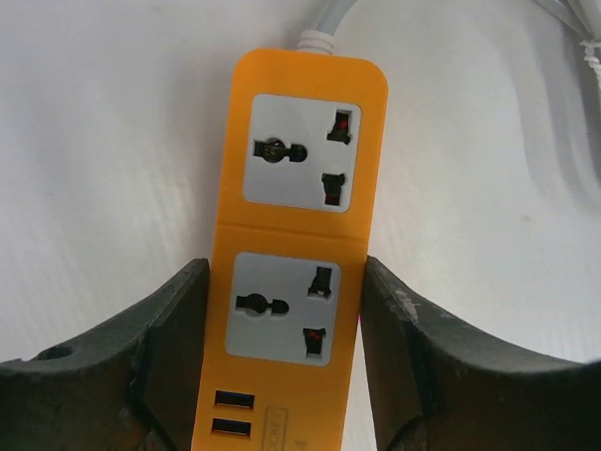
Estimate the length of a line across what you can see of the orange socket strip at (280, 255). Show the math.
Physical size ≈ 4.7 cm
Edges: (214, 247), (363, 265)
Apparent size = √((363 − 214)² + (265 − 247)²) = 150 px
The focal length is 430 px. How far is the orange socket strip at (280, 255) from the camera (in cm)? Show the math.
Distance = focal length × physical size ÷ apparent size = 430 × 4.7 ÷ 150 = 13.5 cm
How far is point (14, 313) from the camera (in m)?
0.174
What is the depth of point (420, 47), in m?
0.168
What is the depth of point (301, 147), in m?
0.132
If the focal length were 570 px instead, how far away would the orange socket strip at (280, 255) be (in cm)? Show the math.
Distance = focal length × physical size ÷ apparent size = 570 × 4.7 ÷ 150 = 17.9 cm
